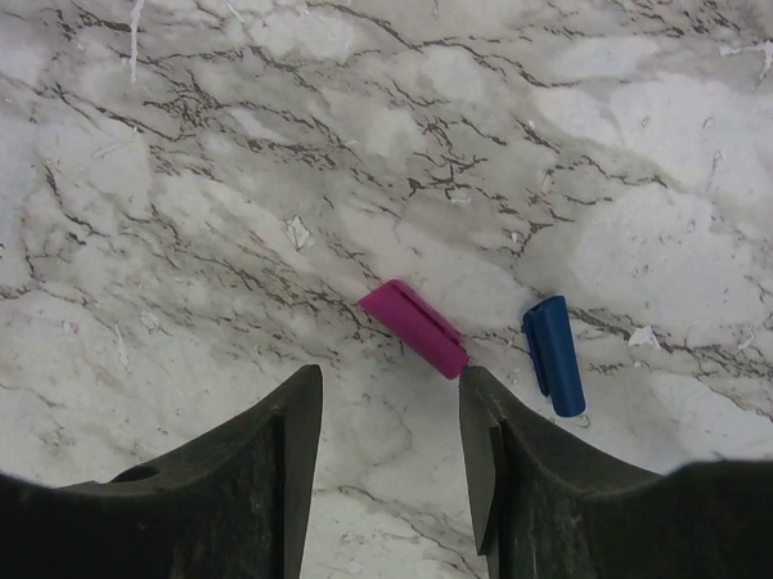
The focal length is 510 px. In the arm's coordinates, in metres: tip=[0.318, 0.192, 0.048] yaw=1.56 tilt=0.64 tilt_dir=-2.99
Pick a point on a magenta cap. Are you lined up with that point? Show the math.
Magenta cap: pixel (395, 305)
Going straight down, the gripper lands at: (401, 345)
Error right in the image ≈ -0.002 m
Error up in the image ≈ 0.014 m
Image right, in the arm's axes = (cos(yaw), sin(yaw)) = (cos(1.56), sin(1.56)) = (0.011, 1.000)
Image up, in the arm's axes = (-sin(yaw), cos(yaw)) = (-1.000, 0.011)
Move = error right * image right + error up * image up = -0.002 * (0.011, 1.000) + 0.014 * (-1.000, 0.011) = (-0.014, -0.002) m
New position = tip + move = (0.318, 0.192) + (-0.014, -0.002) = (0.304, 0.190) m
Length of the move = sqrt((-0.014)^2 + (-0.002)^2) = 0.014 m
Lined up (within 0.02 m)? 0.014 < 0.02, so yes
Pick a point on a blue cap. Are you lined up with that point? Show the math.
Blue cap: pixel (547, 327)
Going straight down, the gripper lands at: (401, 345)
Error right in the image ≈ 0.048 m
Error up in the image ≈ 0.009 m
Image right, in the arm's axes = (cos(yaw), sin(yaw)) = (cos(1.56), sin(1.56)) = (0.011, 1.000)
Image up, in the arm's axes = (-sin(yaw), cos(yaw)) = (-1.000, 0.011)
Move = error right * image right + error up * image up = 0.048 * (0.011, 1.000) + 0.009 * (-1.000, 0.011) = (-0.008, 0.048) m
New position = tip + move = (0.318, 0.192) + (-0.008, 0.048) = (0.310, 0.240) m
Length of the move = sqrt((-0.008)^2 + 0.048^2) = 0.049 m
Lined up (within 0.02 m)? 0.049 >= 0.02, so no
